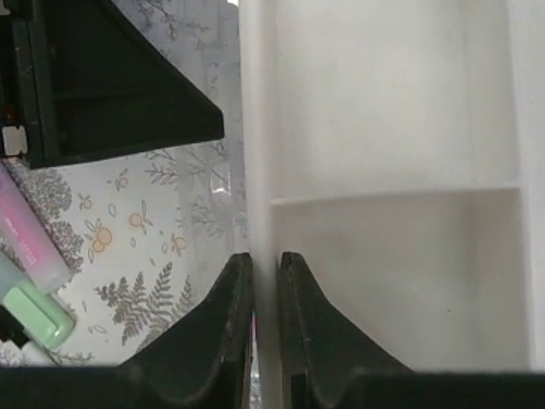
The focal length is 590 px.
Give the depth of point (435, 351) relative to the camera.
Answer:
approx. 17 cm
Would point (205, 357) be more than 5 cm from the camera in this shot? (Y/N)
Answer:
Y
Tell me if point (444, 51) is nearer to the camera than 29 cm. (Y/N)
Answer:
Y
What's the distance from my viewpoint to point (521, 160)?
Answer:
approx. 14 cm
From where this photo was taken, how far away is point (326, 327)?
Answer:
approx. 9 cm
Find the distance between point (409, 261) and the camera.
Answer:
approx. 17 cm
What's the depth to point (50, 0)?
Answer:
approx. 20 cm
